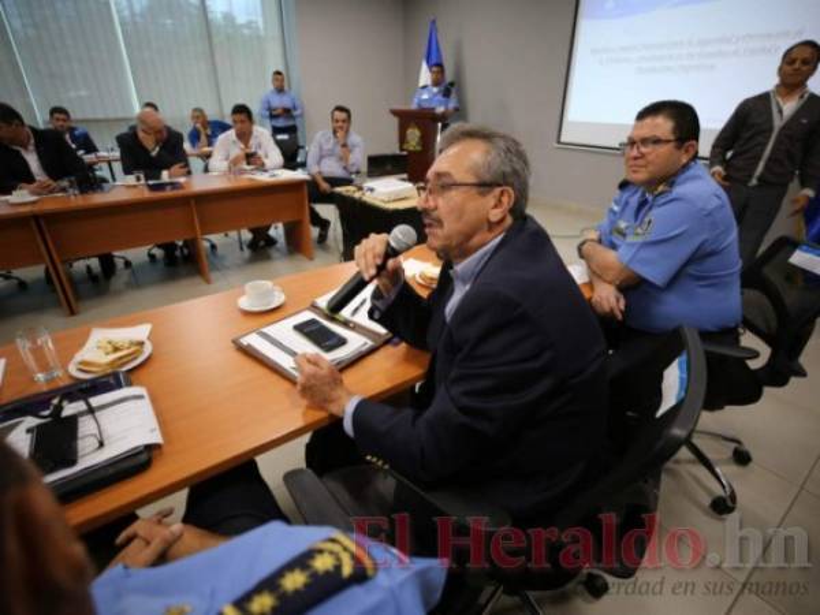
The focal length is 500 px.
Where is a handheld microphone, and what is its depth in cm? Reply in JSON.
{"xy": [357, 279], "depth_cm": 111.4}
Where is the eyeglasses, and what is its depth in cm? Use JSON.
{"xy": [448, 186], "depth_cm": 94.2}
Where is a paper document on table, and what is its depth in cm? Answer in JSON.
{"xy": [297, 343], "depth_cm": 108.7}
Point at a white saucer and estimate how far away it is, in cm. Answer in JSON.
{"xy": [122, 368], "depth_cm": 101.2}
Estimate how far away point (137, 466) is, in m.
0.78
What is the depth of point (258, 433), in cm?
86.7
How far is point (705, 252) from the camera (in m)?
1.25
